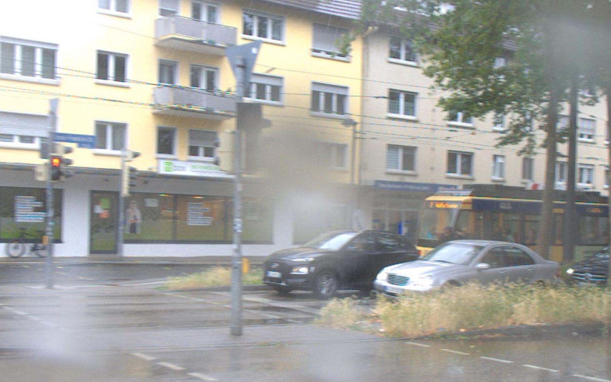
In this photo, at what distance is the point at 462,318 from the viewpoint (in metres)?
12.9

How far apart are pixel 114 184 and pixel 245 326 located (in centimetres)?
2237

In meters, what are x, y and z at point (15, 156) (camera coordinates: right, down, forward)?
(-11.21, -1.28, 30.25)

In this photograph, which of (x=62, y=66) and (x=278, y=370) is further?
(x=62, y=66)

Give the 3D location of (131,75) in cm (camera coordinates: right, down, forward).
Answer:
(-735, -464, 3324)

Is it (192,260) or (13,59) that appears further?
(192,260)

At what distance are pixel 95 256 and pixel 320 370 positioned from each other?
2479 cm

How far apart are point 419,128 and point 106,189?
18.1 meters

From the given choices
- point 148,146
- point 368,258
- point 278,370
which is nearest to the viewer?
point 278,370

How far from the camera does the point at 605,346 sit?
11.6 meters

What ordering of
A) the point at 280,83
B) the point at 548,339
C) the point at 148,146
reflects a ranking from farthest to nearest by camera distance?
1. the point at 280,83
2. the point at 148,146
3. the point at 548,339

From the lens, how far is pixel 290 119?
38062 mm

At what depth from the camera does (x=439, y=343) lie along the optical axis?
12.3 meters

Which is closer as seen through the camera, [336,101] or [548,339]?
[548,339]

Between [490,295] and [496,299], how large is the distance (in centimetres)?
43

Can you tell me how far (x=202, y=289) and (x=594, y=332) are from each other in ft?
29.0

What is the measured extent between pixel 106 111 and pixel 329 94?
1443 cm

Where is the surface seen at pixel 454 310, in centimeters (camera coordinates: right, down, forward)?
(238, 182, 1270)

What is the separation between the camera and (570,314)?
13837mm

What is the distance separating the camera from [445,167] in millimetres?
44248

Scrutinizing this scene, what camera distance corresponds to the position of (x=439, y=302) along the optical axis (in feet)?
42.3

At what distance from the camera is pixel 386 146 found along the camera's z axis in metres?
41.7

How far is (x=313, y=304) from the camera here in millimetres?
16389
